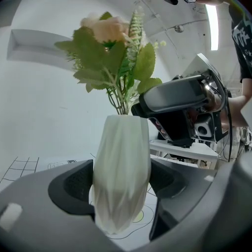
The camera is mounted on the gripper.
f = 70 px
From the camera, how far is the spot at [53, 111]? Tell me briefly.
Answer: Roughly 0.351 m.
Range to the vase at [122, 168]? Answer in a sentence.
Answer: It's roughly 0.060 m from the lens.
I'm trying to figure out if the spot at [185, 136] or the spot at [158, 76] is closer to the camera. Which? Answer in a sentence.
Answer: The spot at [185, 136] is closer.
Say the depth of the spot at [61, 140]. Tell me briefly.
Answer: About 0.396 m from the camera.
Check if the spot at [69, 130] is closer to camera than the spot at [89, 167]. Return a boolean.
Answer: false
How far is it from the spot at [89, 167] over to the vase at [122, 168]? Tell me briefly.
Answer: Just about 0.038 m.
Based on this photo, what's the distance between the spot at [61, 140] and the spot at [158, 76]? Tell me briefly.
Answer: roughly 1.663 m
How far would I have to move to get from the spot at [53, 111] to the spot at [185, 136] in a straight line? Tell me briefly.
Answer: Somewhere around 0.626 m.
